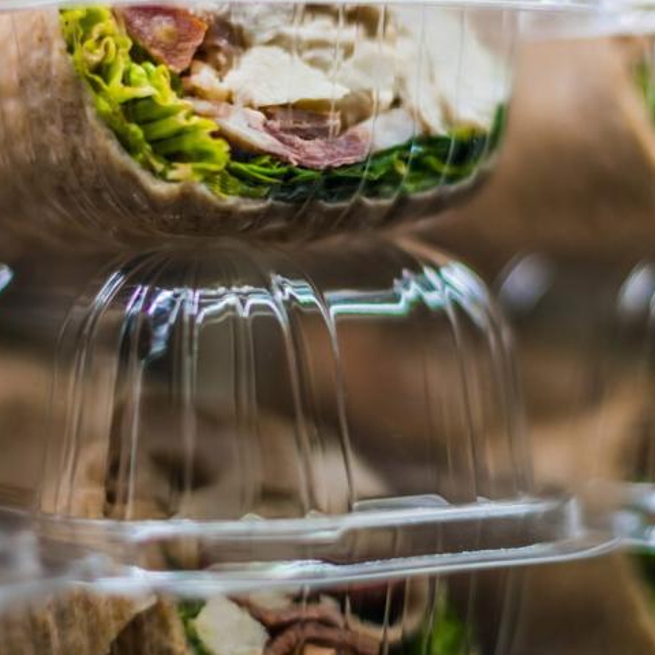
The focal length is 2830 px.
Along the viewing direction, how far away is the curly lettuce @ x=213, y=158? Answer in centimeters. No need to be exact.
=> 44
